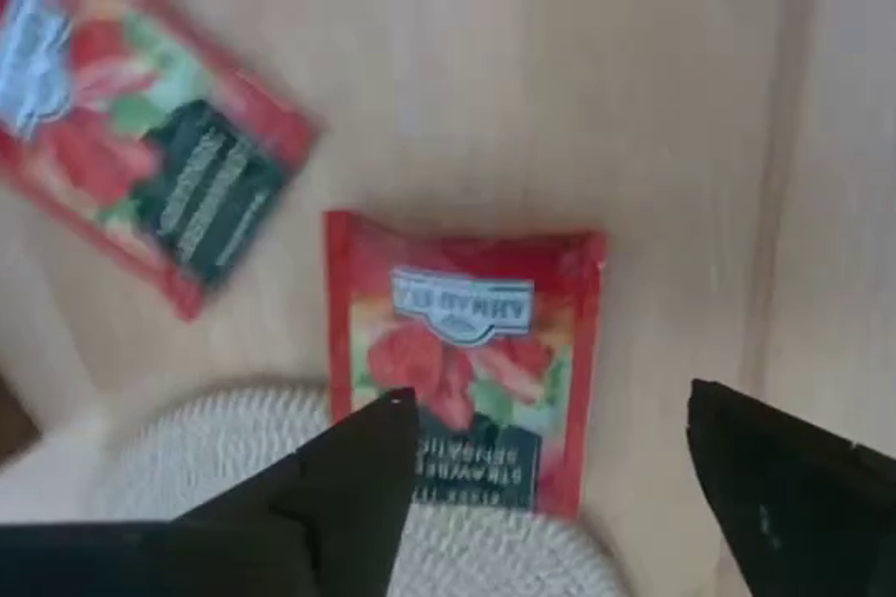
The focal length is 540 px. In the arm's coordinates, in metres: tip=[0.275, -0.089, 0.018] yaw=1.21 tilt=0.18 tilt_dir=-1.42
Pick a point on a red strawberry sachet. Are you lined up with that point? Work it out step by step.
Red strawberry sachet: pixel (463, 314)
Spot straight below the gripper: (556, 336)
Offset right in the image ≈ -0.022 m
Offset up in the image ≈ 0.005 m
Image right, in the arm's axes = (cos(yaw), sin(yaw)) = (cos(1.21), sin(1.21)) = (0.353, 0.936)
Image up, in the arm's axes = (-sin(yaw), cos(yaw)) = (-0.936, 0.353)
Move = offset right · image right + offset up · image up = -0.022 · (0.353, 0.936) + 0.005 · (-0.936, 0.353) = (-0.012, -0.019) m
Goal = tip + move = (0.275, -0.089) + (-0.012, -0.019) = (0.263, -0.108) m
Distance to move = √((-0.012)² + (-0.019)²) = 0.022 m
Lined up (within 0.02 m)? 0.022 ≥ 0.02, so no
